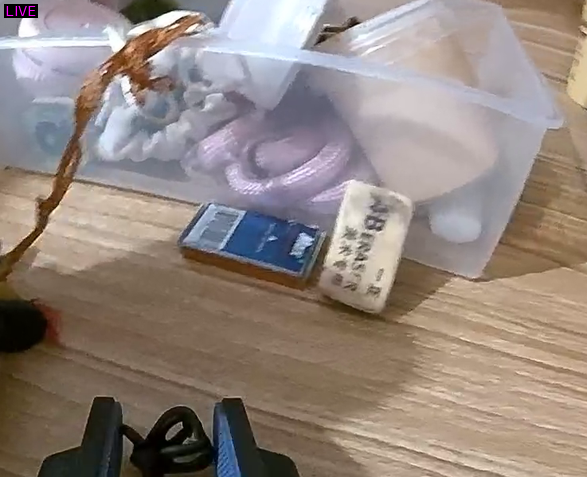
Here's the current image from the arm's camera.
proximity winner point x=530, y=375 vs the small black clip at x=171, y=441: the small black clip at x=171, y=441
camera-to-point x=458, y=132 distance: 0.148 metres
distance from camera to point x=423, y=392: 0.146 metres
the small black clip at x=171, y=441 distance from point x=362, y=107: 0.113 metres
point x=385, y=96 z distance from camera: 0.147 metres
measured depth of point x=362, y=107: 0.152 metres
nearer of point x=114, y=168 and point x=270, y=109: point x=270, y=109
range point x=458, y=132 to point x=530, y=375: 0.083 metres
